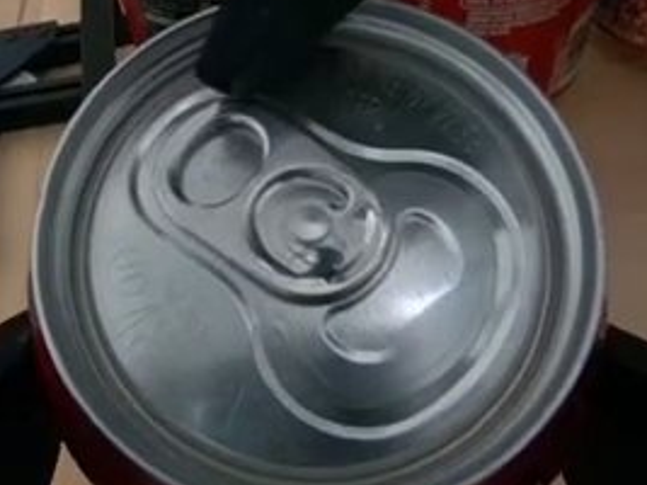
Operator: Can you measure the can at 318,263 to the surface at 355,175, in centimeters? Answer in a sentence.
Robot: The straight-line distance between the can at 318,263 and the surface at 355,175 is 1.1 cm.
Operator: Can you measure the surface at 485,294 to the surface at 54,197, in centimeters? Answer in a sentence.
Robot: The straight-line distance between the surface at 485,294 and the surface at 54,197 is 4.8 cm.
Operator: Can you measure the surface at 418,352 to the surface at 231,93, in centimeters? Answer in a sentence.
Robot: The straight-line distance between the surface at 418,352 and the surface at 231,93 is 3.3 cm.
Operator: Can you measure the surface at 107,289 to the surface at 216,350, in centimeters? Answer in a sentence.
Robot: The straight-line distance between the surface at 107,289 and the surface at 216,350 is 1.4 cm.
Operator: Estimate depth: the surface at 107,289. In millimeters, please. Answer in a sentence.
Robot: Looking through the camera, the surface at 107,289 is about 83 mm away.
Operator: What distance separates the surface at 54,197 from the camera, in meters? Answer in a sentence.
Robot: The depth of the surface at 54,197 is 0.086 m.
